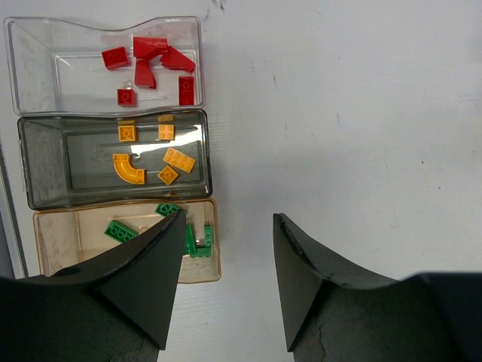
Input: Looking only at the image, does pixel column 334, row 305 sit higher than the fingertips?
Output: No.
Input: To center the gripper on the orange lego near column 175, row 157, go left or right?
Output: Looks like left.
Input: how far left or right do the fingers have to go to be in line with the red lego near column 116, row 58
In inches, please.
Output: Approximately 4.9 inches left.
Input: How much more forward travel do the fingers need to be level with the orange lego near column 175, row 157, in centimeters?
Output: 14.2 centimeters in the pointing direction.
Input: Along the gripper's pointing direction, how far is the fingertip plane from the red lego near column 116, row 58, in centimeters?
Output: 20.8 centimeters along the approach axis.
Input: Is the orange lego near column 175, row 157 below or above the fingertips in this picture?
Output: The orange lego near column 175, row 157 appears above the fingertips in the picture.
